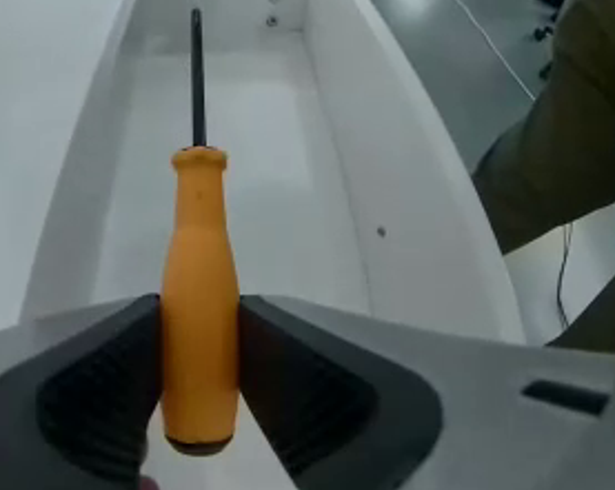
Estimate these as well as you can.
Compare the depth of the screwdriver near (198, 280) and the open drawer near (387, 129); which is closer to the camera?
(A) the open drawer
(B) the screwdriver
B
How much extra depth does the spot at (402, 143) have over the spot at (462, 273)?
(A) 16 mm
(B) 30 mm
(C) 59 mm
(D) 8 mm
B
Could you estimate how far the spot at (243, 442) is from the camera?
(A) 192 mm
(B) 346 mm
A
What's the depth of the spot at (21, 123) in this frame?
(A) 221 mm
(B) 112 mm
B
Any idea how far the screwdriver near (198, 280) is from the open drawer near (387, 129)?
(A) 82 mm
(B) 140 mm
(C) 48 mm
B
depth from camera for the spot at (18, 111)
(A) 239 mm
(B) 54 mm
(C) 113 mm
(D) 503 mm
C
